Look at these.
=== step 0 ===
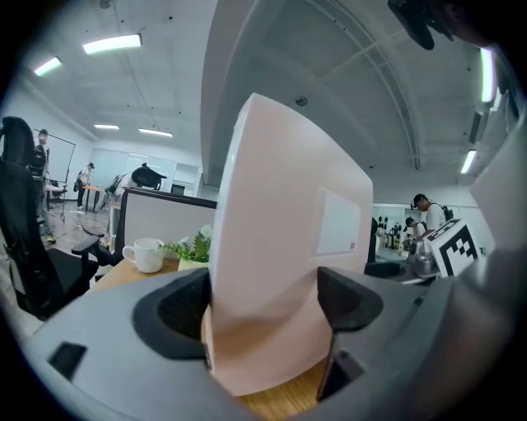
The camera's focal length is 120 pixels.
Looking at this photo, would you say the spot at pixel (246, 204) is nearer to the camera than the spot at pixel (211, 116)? yep
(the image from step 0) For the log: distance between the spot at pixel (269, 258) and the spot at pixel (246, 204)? about 0.04 metres
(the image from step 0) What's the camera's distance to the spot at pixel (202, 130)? about 1.77 metres
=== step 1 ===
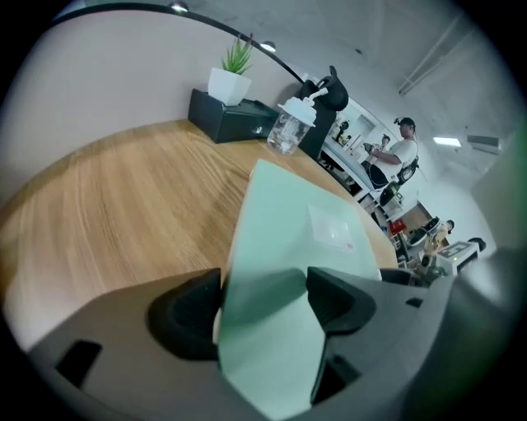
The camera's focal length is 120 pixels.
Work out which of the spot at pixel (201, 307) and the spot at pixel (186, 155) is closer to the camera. the spot at pixel (201, 307)
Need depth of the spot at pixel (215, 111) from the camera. about 0.20 metres
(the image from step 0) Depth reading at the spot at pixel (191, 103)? about 2.21 metres
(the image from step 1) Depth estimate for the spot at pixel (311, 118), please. about 0.27 metres
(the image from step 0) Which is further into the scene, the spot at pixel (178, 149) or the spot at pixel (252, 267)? the spot at pixel (178, 149)
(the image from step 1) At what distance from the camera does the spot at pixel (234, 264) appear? about 0.08 metres
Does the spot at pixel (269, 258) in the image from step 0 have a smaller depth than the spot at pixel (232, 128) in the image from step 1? yep
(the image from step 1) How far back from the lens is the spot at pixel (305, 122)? about 0.27 metres
